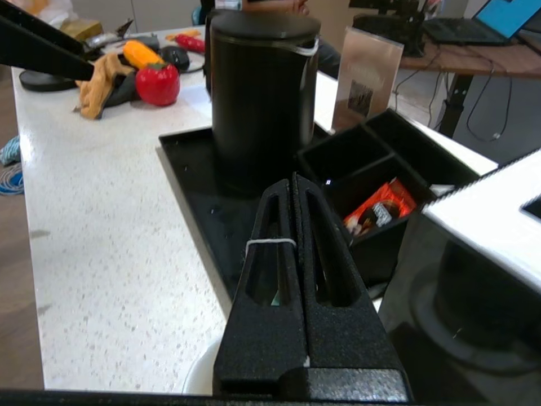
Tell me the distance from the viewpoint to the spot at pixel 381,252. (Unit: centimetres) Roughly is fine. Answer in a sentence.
The z-distance from the camera to the spot at pixel 381,252 is 31 cm.
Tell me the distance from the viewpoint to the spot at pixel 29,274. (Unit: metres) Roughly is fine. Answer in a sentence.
The spot at pixel 29,274 appears at a camera distance of 1.37 m.
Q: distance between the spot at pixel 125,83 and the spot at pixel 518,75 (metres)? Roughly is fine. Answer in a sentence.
Measured in 3D, the distance from the spot at pixel 125,83 to the spot at pixel 518,75 is 0.97 m.
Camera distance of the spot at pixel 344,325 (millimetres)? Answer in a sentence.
The spot at pixel 344,325 has a depth from the camera of 75 mm.
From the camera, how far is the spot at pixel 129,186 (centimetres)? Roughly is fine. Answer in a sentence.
From the viewpoint of this photo, the spot at pixel 129,186 is 46 cm away.
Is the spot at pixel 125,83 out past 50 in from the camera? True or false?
False
